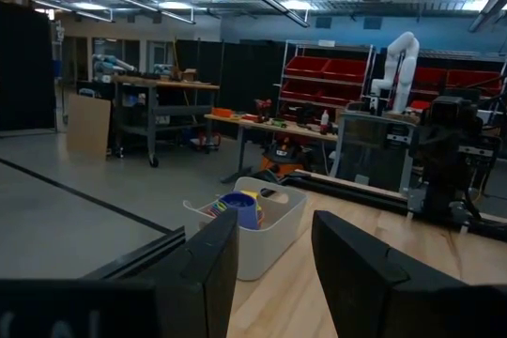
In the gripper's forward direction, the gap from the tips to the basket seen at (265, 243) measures 10 in.
